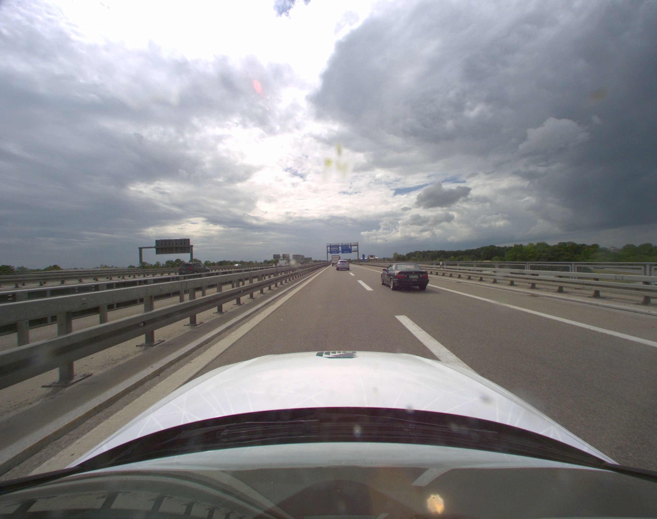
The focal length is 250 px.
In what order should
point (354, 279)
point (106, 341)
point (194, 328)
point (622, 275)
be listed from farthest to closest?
1. point (354, 279)
2. point (622, 275)
3. point (194, 328)
4. point (106, 341)

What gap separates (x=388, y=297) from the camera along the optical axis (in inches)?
387

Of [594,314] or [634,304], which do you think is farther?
[634,304]

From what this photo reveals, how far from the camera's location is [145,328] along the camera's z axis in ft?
12.3

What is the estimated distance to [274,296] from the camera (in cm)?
978

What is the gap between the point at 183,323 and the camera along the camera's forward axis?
18.5ft

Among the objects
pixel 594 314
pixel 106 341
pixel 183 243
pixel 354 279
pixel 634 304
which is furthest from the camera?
pixel 183 243

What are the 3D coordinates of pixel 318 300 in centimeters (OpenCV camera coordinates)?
(-54, 157, 925)

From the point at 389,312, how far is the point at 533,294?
7327mm

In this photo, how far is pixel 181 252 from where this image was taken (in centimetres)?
6955

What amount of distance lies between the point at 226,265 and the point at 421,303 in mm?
45728

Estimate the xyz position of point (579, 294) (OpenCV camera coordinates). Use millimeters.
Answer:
(8992, 1299, 8980)

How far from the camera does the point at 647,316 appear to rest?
19.7 feet

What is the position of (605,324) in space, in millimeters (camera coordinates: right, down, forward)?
(5992, 1438, 5399)

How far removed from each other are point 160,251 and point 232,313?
78.3m

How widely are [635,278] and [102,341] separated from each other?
1263cm

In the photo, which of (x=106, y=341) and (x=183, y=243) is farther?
(x=183, y=243)

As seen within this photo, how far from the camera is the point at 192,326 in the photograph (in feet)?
18.1

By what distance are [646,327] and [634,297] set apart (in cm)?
414

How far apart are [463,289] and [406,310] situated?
608cm

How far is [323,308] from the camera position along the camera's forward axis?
7719 mm

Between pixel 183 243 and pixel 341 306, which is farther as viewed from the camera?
pixel 183 243

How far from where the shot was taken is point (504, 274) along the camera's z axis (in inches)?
498
